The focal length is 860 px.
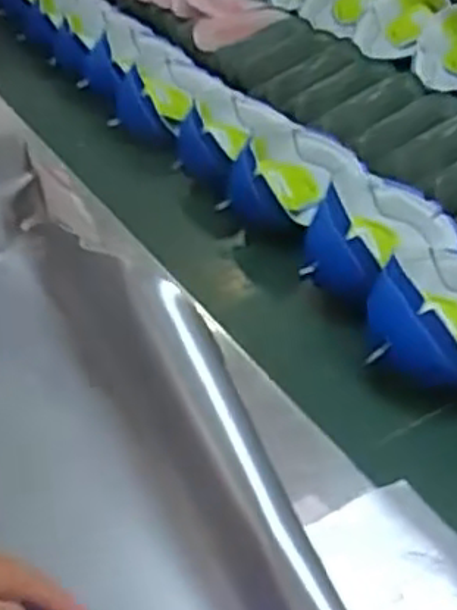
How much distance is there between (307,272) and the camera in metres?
0.816

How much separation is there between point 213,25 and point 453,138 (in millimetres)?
553

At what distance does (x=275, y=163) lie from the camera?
3.187 ft

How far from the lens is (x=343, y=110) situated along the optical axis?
1.102m

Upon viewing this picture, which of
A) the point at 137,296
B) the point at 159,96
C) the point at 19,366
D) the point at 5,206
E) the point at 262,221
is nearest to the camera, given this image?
the point at 137,296

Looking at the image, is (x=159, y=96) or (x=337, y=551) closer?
(x=337, y=551)

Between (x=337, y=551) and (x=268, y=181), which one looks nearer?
(x=337, y=551)

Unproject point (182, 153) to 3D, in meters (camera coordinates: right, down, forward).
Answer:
(-0.053, -0.183, 1.061)

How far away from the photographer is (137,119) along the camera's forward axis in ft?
3.944

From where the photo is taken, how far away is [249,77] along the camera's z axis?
4.182 ft

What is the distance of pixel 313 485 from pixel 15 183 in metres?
0.446

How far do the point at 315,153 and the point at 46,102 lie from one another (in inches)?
23.97

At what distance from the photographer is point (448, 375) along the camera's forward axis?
0.698 metres

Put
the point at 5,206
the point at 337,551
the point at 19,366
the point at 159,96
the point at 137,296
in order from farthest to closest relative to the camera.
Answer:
1. the point at 159,96
2. the point at 5,206
3. the point at 19,366
4. the point at 137,296
5. the point at 337,551

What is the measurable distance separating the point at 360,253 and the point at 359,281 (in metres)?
0.026

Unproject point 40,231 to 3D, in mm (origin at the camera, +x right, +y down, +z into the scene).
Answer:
(-184, -73, 885)

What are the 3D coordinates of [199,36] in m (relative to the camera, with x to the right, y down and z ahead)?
(-0.044, -0.431, 1.404)

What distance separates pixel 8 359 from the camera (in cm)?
76.3

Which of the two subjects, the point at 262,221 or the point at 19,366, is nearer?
the point at 19,366

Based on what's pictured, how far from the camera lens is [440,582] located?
0.537m

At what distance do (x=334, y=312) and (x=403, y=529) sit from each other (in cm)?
28.1

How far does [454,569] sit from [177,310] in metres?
0.266

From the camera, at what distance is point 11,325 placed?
0.782 m
